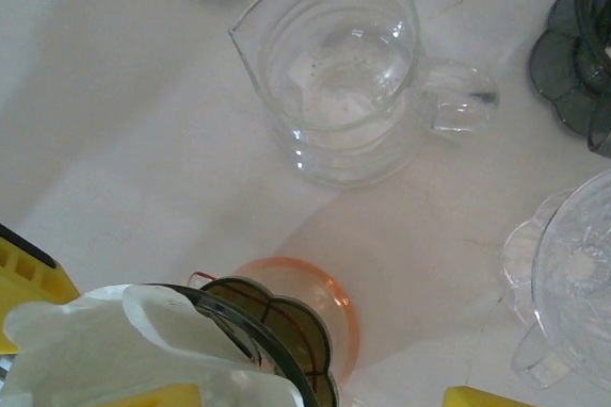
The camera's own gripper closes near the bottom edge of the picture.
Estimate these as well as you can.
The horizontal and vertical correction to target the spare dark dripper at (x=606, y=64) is 12.3 centimetres to the right and 6.6 centimetres up.
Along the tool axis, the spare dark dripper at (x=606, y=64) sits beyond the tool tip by 13.0 centimetres.
